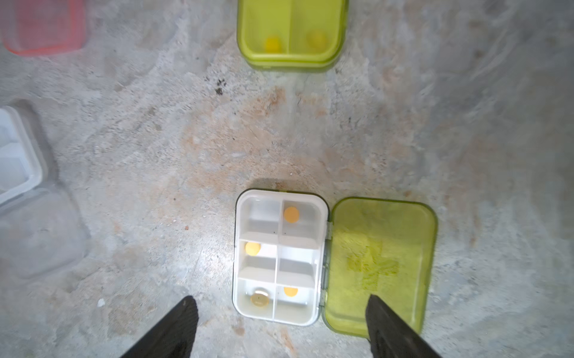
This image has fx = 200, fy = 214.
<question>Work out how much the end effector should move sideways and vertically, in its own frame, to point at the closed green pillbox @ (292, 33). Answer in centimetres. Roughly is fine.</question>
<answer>right by 1 cm, then up by 11 cm</answer>
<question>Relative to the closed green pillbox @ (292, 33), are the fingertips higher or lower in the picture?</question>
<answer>lower</answer>
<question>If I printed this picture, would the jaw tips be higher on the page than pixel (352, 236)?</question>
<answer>no</answer>
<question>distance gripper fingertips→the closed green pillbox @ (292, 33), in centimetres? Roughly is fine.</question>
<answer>15 cm</answer>
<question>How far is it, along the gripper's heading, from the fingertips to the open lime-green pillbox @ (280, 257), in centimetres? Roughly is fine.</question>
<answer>6 cm</answer>
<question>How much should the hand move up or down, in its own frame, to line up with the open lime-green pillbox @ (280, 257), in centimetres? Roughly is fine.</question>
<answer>down by 3 cm</answer>
